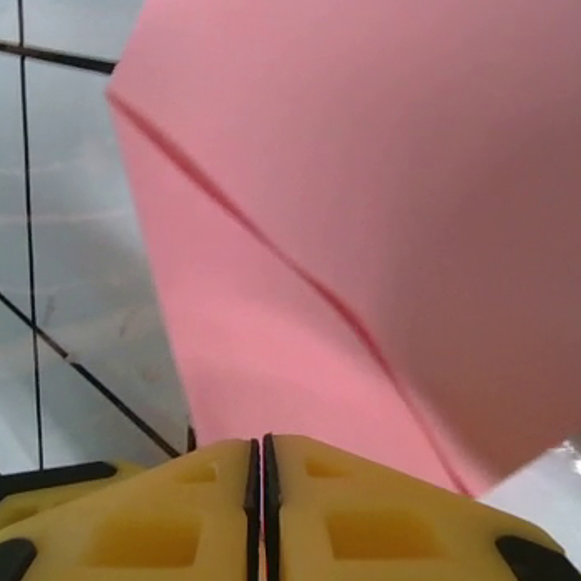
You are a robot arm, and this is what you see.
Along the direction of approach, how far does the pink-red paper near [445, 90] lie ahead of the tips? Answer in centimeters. Around 3.0 cm forward.
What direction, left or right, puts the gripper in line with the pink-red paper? Going by the photo, right.
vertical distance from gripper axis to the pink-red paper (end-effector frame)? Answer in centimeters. It's 4.7 cm up.
